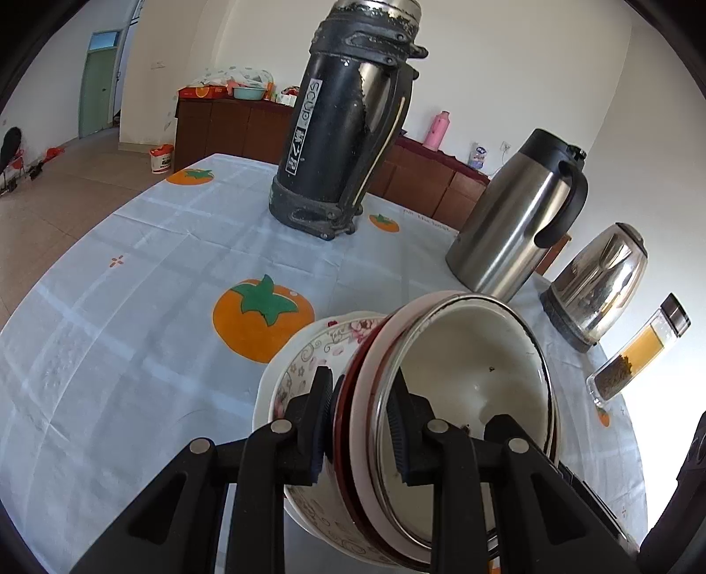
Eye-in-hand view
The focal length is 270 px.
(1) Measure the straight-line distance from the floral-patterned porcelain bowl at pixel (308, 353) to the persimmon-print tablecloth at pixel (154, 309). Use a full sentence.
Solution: Between the floral-patterned porcelain bowl at pixel (308, 353) and the persimmon-print tablecloth at pixel (154, 309), the distance is 14.6 cm.
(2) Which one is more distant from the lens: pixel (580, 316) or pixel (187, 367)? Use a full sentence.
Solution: In terms of distance to the camera, between pixel (580, 316) and pixel (187, 367) the larger belongs to pixel (580, 316).
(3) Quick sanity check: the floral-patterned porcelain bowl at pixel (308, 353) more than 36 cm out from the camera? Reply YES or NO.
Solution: NO.
